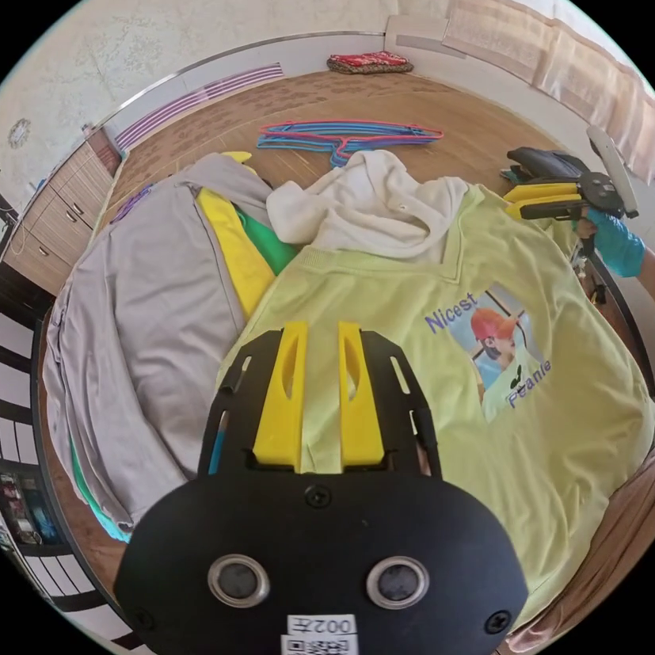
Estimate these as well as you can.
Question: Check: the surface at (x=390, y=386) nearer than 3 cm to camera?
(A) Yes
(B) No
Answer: B

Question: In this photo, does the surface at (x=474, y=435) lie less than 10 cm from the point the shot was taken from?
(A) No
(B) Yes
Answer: A

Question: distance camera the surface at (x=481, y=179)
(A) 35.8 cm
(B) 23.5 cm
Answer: A

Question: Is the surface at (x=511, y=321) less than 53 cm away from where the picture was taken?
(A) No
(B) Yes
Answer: B

